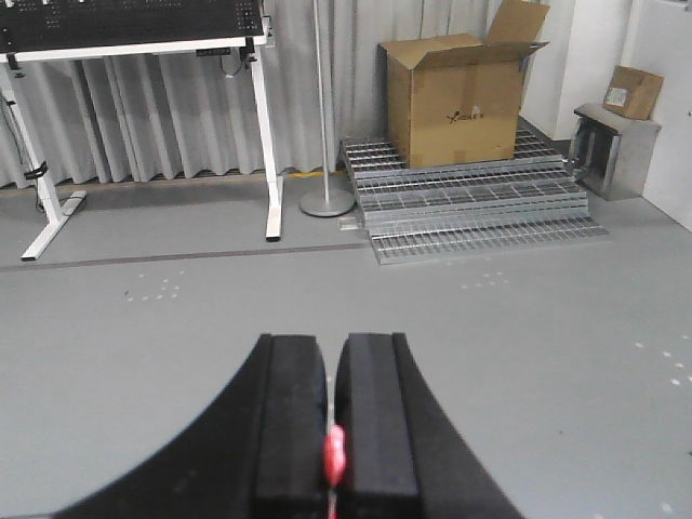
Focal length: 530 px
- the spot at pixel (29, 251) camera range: 225.0 centimeters
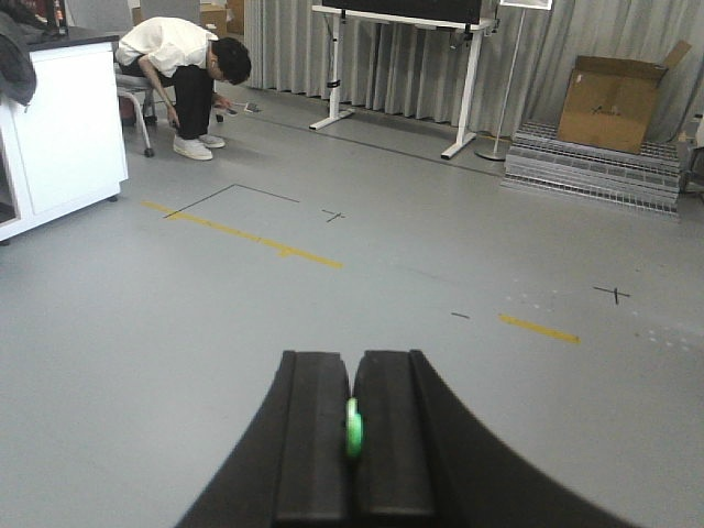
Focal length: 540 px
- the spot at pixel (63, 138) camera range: 228.5 centimeters
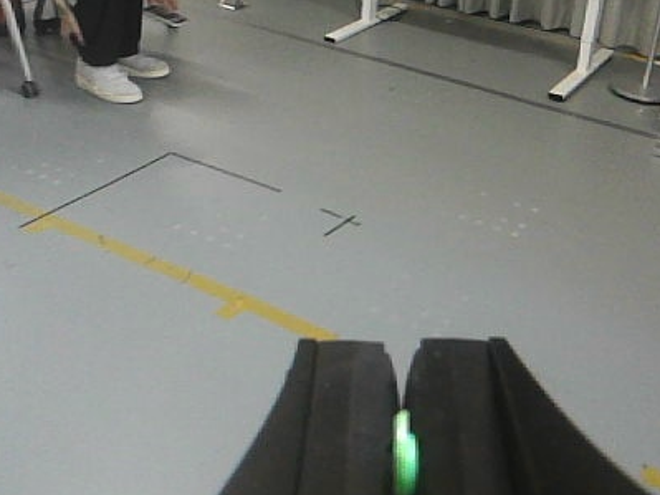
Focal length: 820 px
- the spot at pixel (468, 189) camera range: 236.4 centimeters
